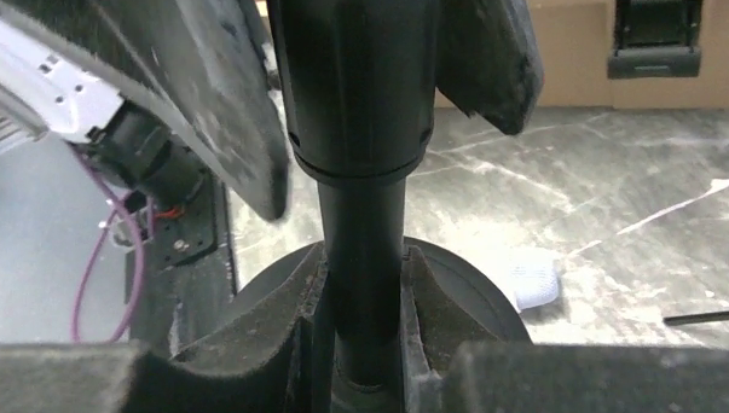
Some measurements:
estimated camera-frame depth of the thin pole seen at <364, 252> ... 110 mm
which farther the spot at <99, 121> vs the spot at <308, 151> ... The spot at <99, 121>
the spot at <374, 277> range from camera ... 115 mm
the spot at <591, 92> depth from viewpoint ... 437 mm
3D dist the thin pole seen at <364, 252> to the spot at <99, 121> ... 446 mm
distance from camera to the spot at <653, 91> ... 413 mm
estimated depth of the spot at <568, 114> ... 474 mm
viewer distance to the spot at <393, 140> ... 91 mm
